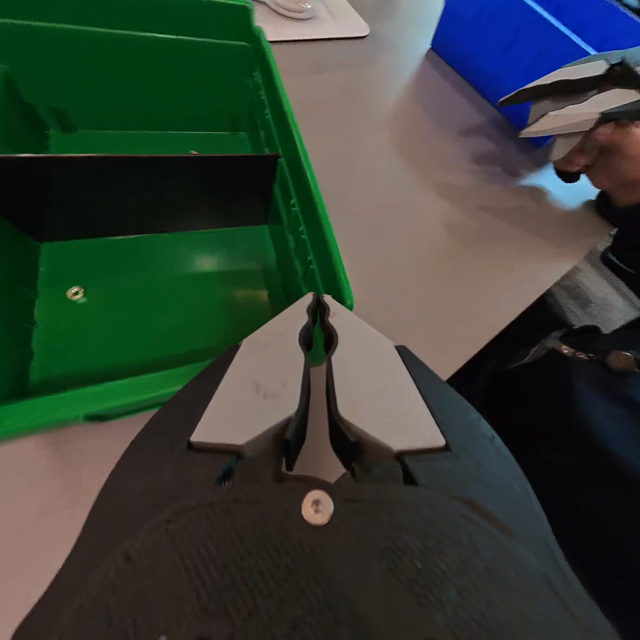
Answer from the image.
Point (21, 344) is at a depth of 18 cm.
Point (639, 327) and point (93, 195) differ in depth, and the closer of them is point (93, 195).
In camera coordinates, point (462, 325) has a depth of 27 cm.
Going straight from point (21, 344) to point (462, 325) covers 35 cm.
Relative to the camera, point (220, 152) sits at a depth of 28 cm.
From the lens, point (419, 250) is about 29 cm away.
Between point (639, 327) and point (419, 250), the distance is 33 cm.
